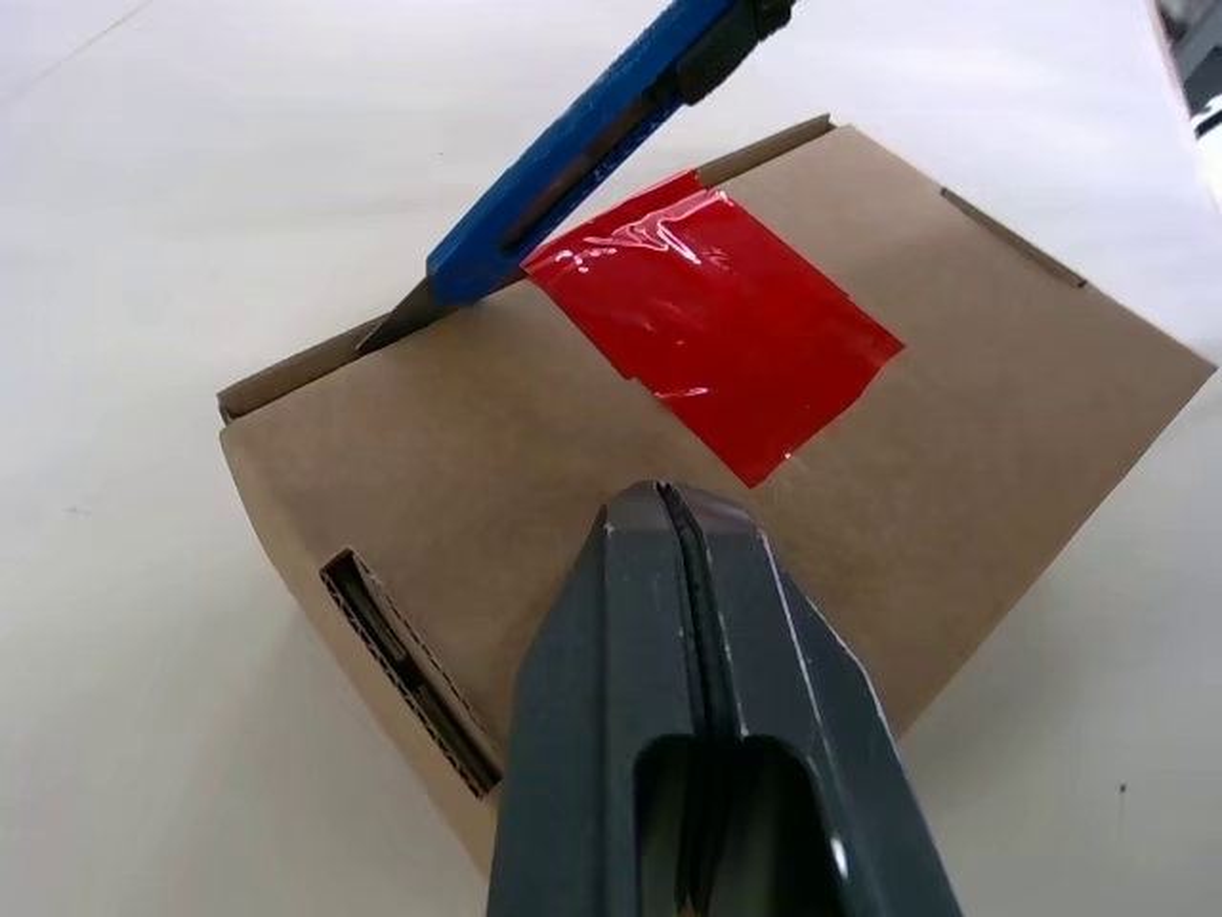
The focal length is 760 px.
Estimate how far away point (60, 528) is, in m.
0.15
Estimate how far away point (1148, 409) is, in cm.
13.0
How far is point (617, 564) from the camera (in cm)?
7.1
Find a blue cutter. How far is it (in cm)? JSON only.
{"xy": [575, 144], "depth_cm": 11.3}
